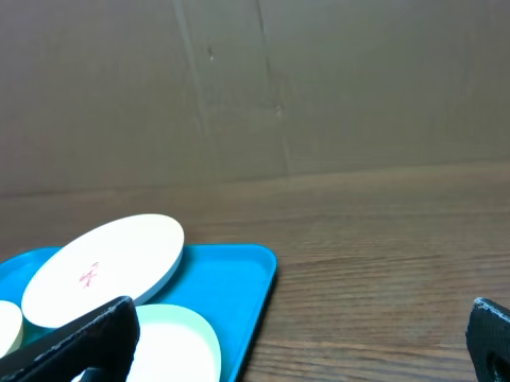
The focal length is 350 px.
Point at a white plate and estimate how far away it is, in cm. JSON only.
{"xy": [118, 261], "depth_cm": 44.4}
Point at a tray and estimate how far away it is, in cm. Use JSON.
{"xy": [220, 284], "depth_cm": 38.8}
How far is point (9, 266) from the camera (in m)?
0.481
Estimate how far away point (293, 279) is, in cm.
38.2
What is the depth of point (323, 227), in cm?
46.7
